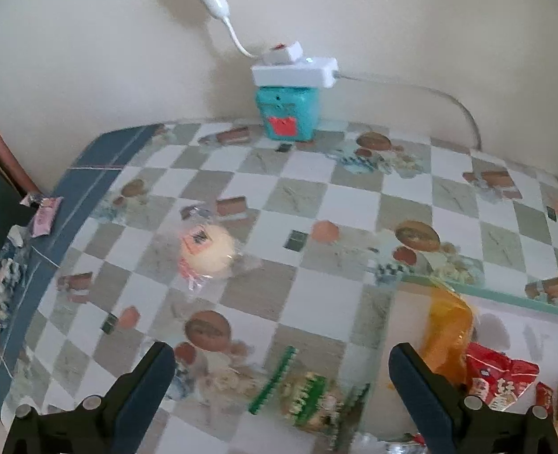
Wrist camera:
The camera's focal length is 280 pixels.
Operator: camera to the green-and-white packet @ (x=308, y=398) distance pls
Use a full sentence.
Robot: The camera sees the green-and-white packet @ (x=308, y=398) at a depth of 7.0in.
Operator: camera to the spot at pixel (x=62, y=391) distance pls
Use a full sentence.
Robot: The camera sees the spot at pixel (x=62, y=391) at a depth of 8.6in.
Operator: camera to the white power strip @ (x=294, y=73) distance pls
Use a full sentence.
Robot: The camera sees the white power strip @ (x=294, y=73) at a depth of 12.7in.
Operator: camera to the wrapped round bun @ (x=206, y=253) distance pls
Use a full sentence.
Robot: The camera sees the wrapped round bun @ (x=206, y=253) at a depth of 10.1in.
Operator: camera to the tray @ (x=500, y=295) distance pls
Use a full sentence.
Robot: The camera sees the tray @ (x=500, y=295) at a depth of 7.6in.
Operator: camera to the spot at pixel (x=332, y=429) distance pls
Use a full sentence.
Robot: The camera sees the spot at pixel (x=332, y=429) at a depth of 6.9in.
